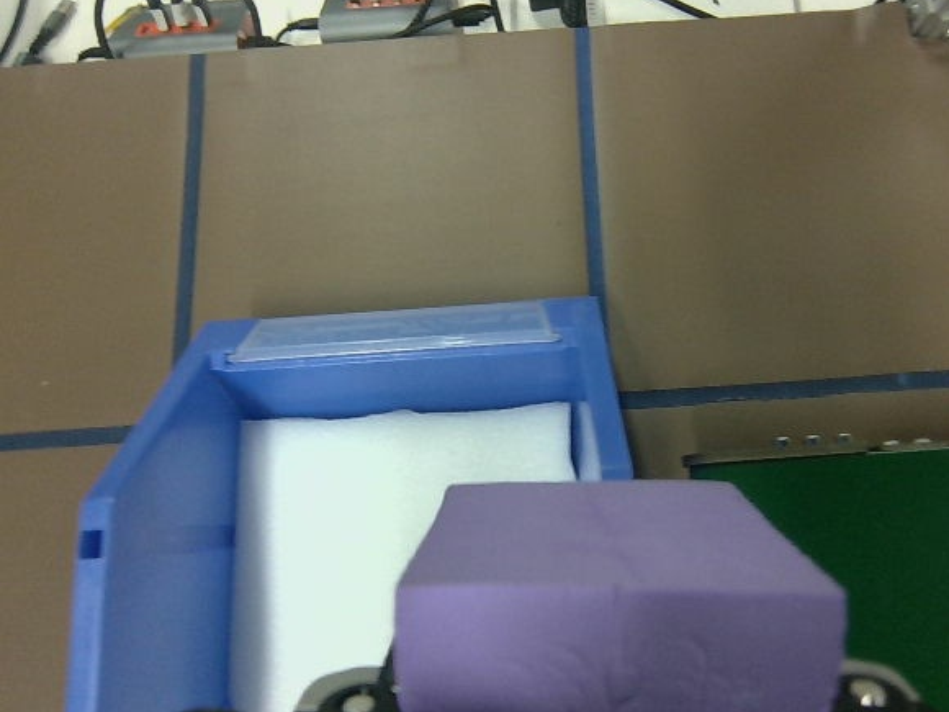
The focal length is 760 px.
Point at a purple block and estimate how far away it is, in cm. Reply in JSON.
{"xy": [634, 609], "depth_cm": 10.8}
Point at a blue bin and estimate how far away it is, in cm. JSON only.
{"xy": [157, 536], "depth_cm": 30.8}
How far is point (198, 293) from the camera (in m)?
0.439
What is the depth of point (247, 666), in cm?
36.1
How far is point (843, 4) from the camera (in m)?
0.495
